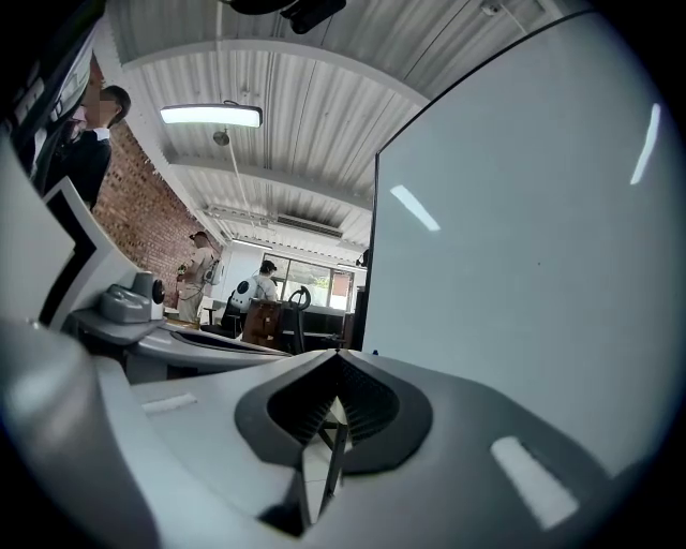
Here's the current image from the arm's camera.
the surface at (473, 217) z distance from camera (millimeters): 221
range the surface at (227, 203) to the surface at (268, 195) (millimeters): 1165
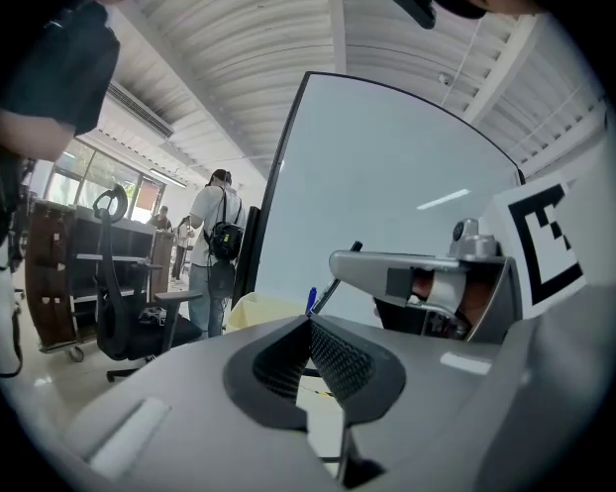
the surface at (393, 230) z distance from camera (millimeters): 284
range the surface at (249, 138) to the surface at (393, 230) (millimeters): 2930
